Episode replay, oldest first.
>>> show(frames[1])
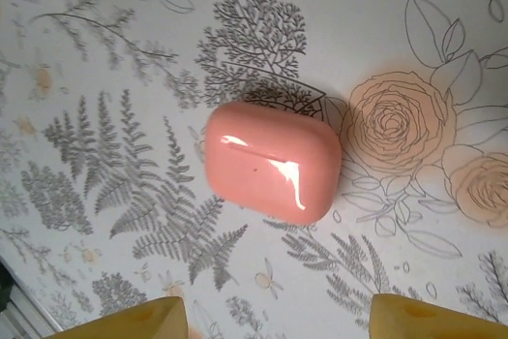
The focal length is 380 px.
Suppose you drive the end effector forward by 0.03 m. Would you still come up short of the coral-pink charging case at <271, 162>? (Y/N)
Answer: Y
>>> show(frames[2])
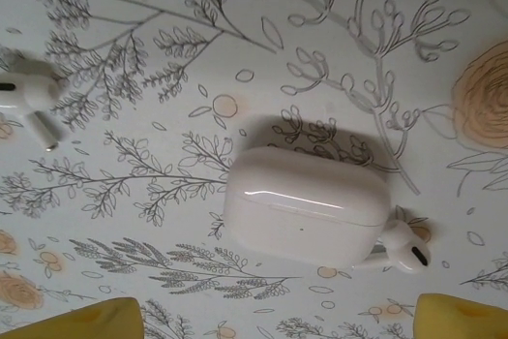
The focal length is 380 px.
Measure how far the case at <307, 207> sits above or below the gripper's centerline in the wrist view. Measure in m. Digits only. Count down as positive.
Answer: -0.006
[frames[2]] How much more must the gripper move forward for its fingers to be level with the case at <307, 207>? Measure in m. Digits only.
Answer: 0.041
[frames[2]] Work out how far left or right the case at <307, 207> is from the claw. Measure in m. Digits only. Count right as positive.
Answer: 0.010
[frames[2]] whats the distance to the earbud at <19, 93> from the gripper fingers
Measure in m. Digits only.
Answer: 0.115
